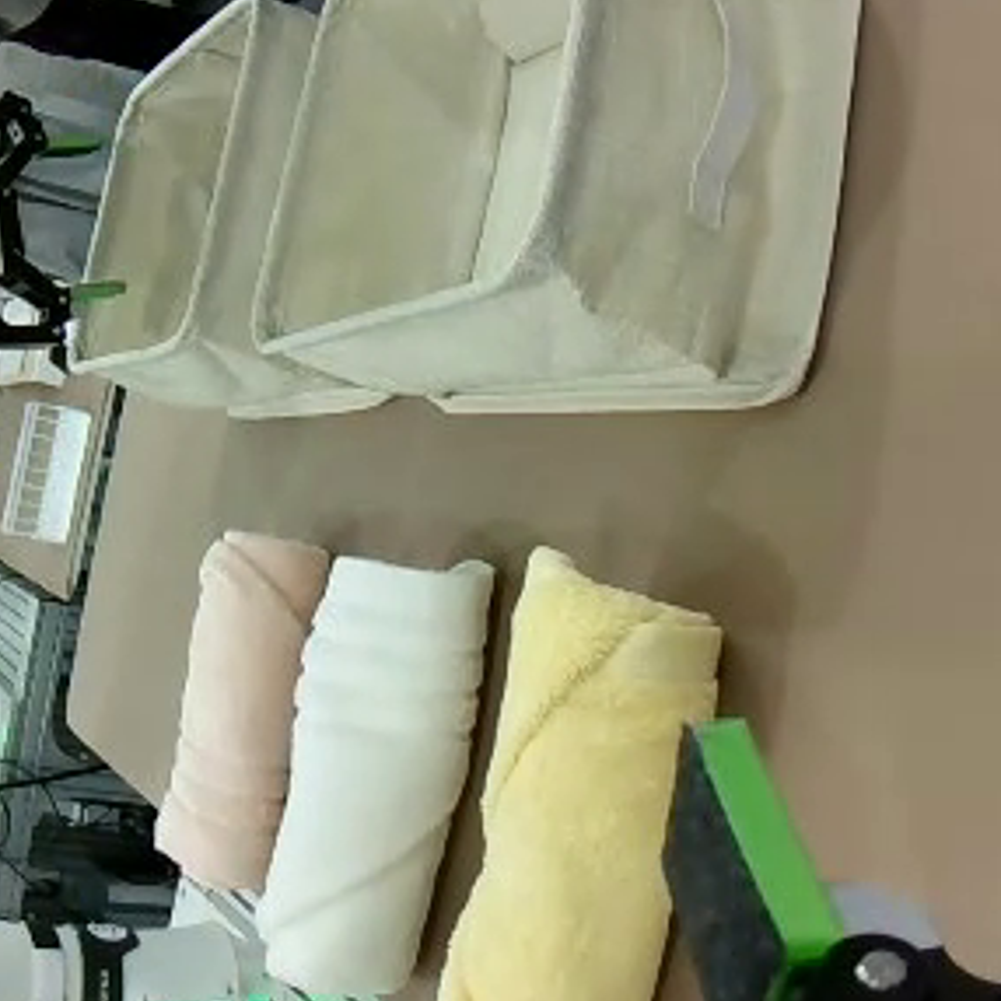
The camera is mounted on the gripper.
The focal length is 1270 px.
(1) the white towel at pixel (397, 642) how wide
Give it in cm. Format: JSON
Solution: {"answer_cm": 7.8}
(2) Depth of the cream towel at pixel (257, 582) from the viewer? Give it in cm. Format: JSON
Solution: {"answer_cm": 72.8}
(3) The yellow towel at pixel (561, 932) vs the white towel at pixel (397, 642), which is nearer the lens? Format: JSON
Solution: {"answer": "yellow towel"}
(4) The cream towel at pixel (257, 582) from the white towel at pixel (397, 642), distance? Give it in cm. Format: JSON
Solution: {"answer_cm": 17.2}
